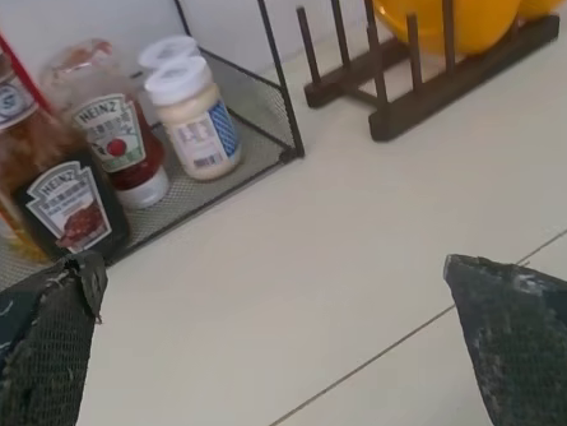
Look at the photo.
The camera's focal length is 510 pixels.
In the actual world, the spot at [496, 28] is how far from the spot at [66, 92]? I need it in m.
0.337 m
Which of the spot at [66, 92] and the spot at [535, 232] is the camera farther from?
the spot at [66, 92]
Camera-wise, the spot at [426, 129] or the spot at [46, 205], which is closer?
the spot at [46, 205]
Please tell me the depth of the spot at [496, 28] as seen from the camera. I need it in m.
0.408 m
How long would a straight line from the spot at [535, 232] to the spot at [444, 22] be? I need it in m.
0.191 m
Please report the distance between the lens and the spot at [444, 22]. I need it in m.
0.419 m
